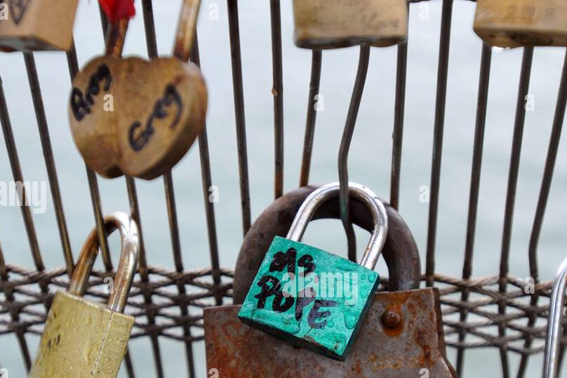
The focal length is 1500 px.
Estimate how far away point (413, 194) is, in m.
0.663
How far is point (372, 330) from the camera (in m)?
0.531
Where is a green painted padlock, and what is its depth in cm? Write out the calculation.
Location: (316, 281)
Endpoints: (283, 338), (369, 189)
Span in the image = √((369 − 283)² + (338 − 189)²) = 172 px
Real span ≈ 5.8 cm
Distance = focal length × real span / span in the image = 1500 × 5.8 / 172 = 50.6 cm
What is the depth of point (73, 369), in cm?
51.6
